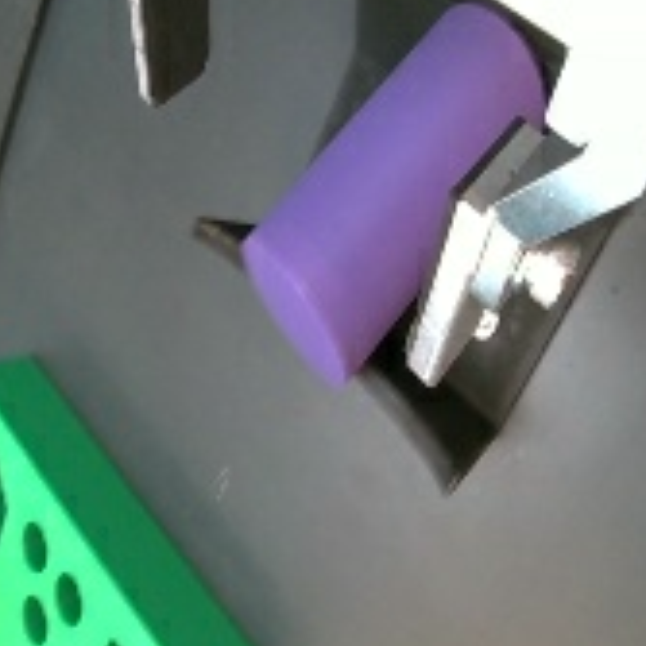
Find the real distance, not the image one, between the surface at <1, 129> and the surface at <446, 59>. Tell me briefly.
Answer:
Close to 12.1 inches.
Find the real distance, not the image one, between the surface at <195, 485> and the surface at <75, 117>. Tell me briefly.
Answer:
Close to 7.3 inches.
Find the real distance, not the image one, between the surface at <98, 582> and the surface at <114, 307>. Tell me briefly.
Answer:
Close to 4.7 inches.
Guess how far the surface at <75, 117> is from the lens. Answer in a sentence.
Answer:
I'd say 14.2 inches.
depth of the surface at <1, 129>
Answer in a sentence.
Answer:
Its depth is about 14.9 inches.
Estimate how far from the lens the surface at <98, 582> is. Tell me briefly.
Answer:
Maybe 11.8 inches.
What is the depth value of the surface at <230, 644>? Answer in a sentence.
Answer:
I'd say 12.2 inches.
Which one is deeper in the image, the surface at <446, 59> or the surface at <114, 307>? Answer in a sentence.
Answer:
The surface at <114, 307> lies farther out.
